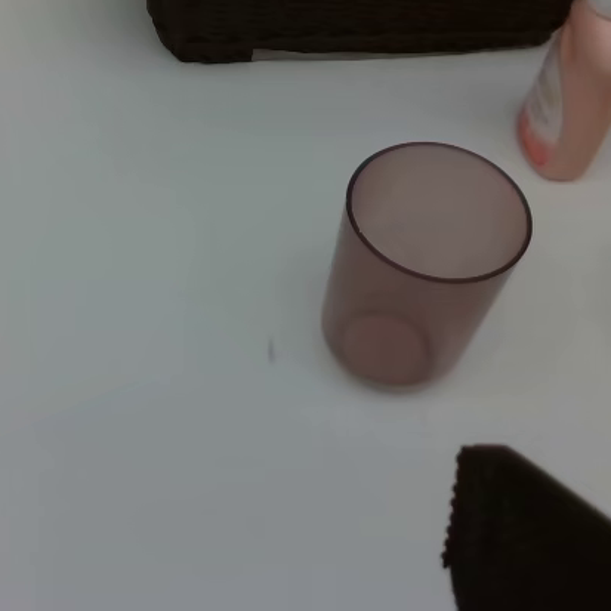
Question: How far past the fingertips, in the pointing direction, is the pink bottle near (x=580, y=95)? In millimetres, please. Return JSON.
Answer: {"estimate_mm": 328}

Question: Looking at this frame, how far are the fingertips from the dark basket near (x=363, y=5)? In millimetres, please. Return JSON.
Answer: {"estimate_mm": 420}

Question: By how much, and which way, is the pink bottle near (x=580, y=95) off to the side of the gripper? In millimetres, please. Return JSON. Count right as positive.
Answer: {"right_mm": 192}

